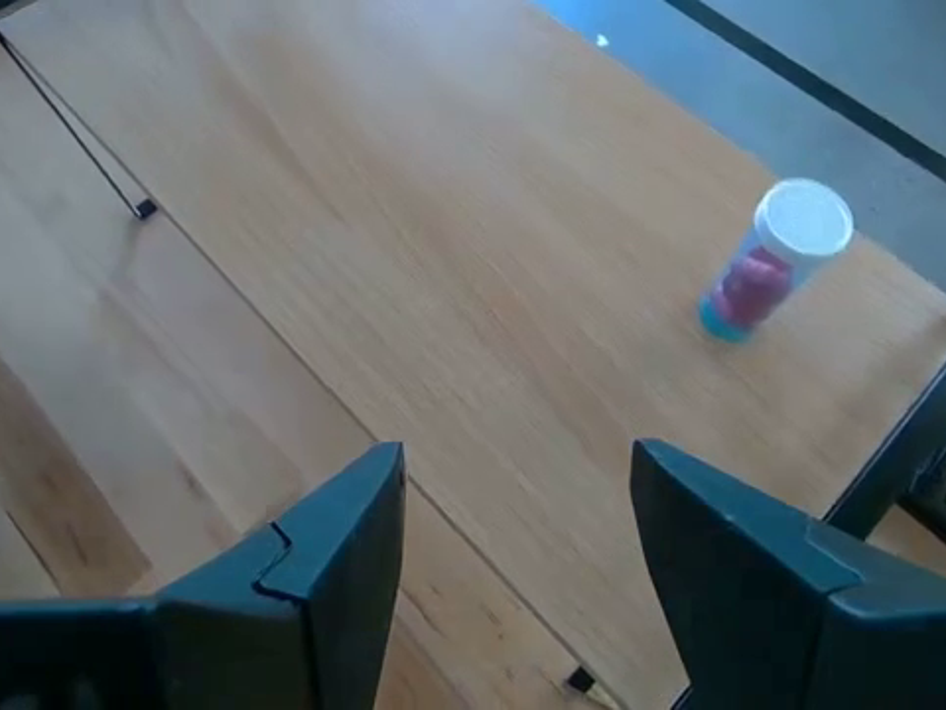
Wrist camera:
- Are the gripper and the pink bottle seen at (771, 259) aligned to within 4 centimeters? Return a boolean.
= False
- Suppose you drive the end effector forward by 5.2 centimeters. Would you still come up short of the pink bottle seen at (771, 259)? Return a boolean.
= True
